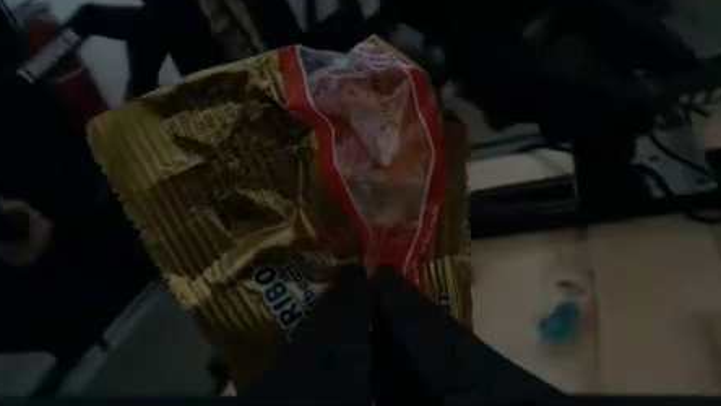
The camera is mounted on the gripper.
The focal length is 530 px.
i need the depth for pixel column 271, row 103
Somewhere near 107 millimetres.
Say whether pixel column 559, row 197 sits closer to the lens than pixel column 393, row 146 does. Reply YES or NO.
NO
Of the two, pixel column 241, row 171 and pixel column 483, row 283, which one is farther back?
Pixel column 483, row 283 sits farther back.
What's the camera's distance to pixel column 397, row 95?
About 112 millimetres from the camera.
Along the viewing direction, how far away is pixel column 322, row 120?
Somewhere near 107 millimetres.
Q: distance between pixel column 241, row 171 and pixel column 483, row 283?
Looks like 442 millimetres.
